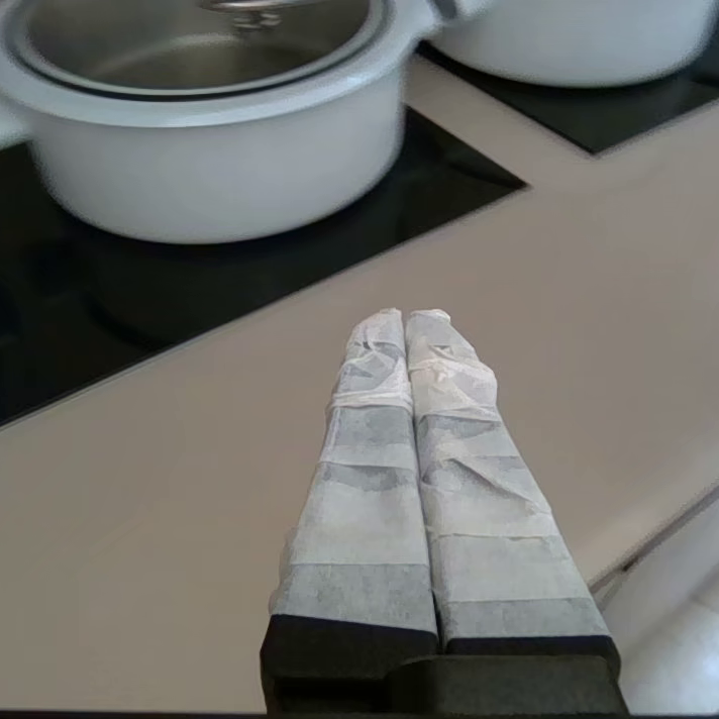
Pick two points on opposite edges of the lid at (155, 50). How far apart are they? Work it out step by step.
Real size ≈ 24.6 cm
Opposite edges: (12, 50), (358, 50)
Size in the image = 358 − 12 = 346 px
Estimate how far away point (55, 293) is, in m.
0.473
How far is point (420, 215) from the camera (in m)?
0.536
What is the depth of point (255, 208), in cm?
48.2
